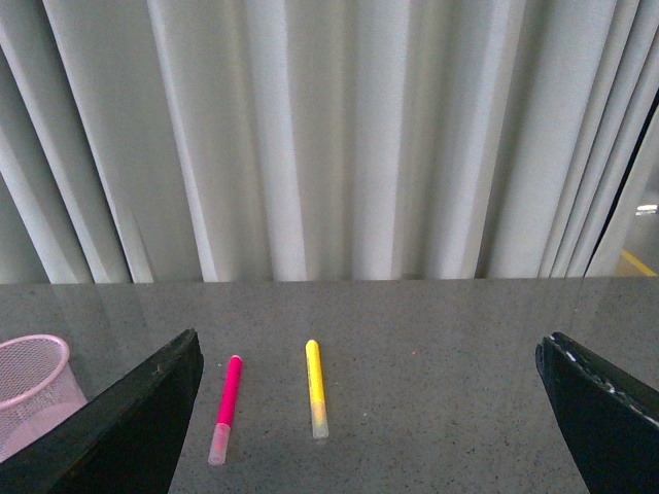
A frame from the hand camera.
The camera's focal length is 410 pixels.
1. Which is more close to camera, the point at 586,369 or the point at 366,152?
point at 586,369
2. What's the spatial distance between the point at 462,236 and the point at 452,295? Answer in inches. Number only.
3.6
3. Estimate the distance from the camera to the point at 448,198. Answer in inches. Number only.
24.4
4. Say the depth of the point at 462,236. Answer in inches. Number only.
24.5
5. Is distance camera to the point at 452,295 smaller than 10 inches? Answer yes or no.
no
